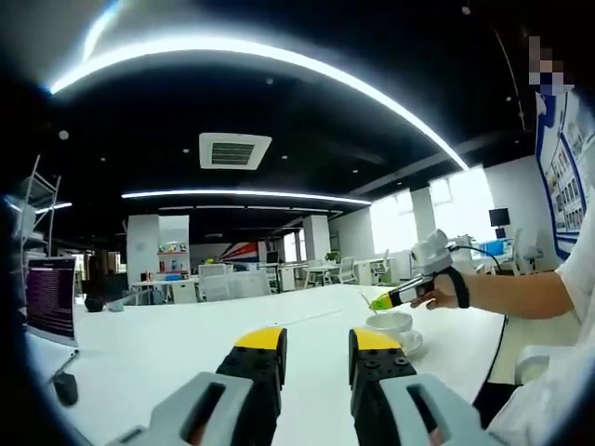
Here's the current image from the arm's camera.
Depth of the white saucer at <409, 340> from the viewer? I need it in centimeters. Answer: 28.9 centimeters
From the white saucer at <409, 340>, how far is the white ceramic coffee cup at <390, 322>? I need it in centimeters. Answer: 9.0 centimeters
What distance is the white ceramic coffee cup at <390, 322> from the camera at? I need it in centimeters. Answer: 37.9 centimeters
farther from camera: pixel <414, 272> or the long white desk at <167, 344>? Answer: pixel <414, 272>
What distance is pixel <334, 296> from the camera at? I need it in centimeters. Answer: 98.1 centimeters
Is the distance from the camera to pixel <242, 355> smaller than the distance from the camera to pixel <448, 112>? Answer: yes
